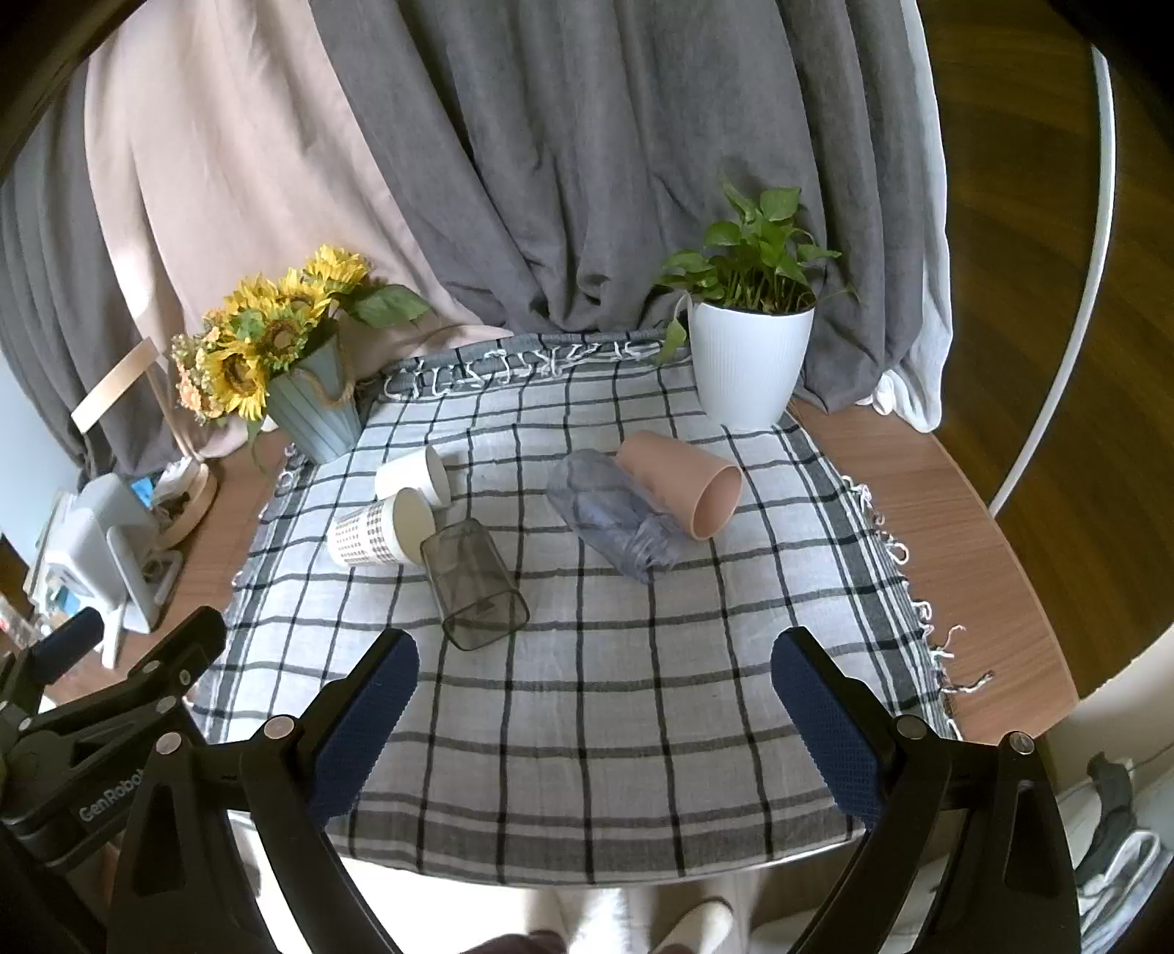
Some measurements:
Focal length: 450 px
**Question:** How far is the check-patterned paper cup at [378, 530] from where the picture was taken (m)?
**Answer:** 0.363

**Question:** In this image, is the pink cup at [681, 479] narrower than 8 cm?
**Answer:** yes

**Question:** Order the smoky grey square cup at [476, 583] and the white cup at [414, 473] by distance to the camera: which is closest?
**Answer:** smoky grey square cup

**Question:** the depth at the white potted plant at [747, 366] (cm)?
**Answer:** 42.9

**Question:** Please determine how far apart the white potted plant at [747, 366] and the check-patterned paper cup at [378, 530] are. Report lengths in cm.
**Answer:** 38.7

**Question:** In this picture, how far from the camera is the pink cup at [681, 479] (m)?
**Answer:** 0.367

